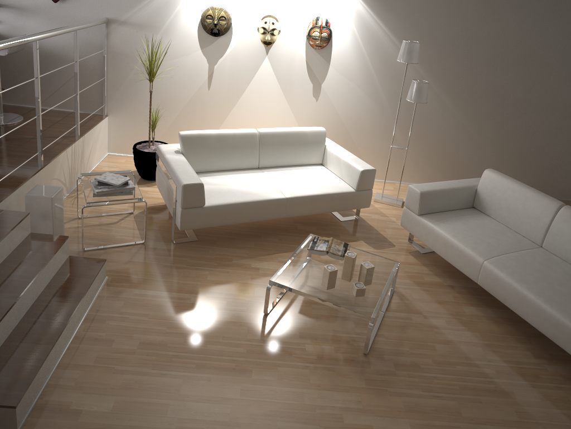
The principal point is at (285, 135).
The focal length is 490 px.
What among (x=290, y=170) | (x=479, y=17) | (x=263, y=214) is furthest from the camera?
(x=479, y=17)

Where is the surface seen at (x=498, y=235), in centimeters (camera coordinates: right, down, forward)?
(165, 77, 378)

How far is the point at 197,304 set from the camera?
3.21 meters

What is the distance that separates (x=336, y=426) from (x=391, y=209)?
274cm

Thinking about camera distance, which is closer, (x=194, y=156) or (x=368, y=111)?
(x=194, y=156)

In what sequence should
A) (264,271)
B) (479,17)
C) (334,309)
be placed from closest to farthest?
(334,309), (264,271), (479,17)

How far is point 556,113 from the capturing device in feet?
17.8

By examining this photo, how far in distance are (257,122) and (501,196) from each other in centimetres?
259

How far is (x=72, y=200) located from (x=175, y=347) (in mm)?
2103

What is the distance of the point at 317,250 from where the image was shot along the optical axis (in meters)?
3.47

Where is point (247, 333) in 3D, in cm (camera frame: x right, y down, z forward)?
(-24, 121, 301)

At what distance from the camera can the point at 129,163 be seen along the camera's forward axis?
5310mm

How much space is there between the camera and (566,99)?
212 inches

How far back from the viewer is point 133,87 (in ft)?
17.4

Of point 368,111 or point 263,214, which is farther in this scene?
point 368,111

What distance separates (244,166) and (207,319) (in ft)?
5.38

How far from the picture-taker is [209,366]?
2723 millimetres

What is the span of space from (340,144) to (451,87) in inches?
53.7

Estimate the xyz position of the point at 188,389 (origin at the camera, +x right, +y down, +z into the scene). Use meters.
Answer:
(-0.51, 1.33, 2.56)

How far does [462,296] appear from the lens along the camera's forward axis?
365cm

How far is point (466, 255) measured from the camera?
3555 millimetres

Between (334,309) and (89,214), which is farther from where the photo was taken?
(89,214)

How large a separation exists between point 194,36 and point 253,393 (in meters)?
3.60
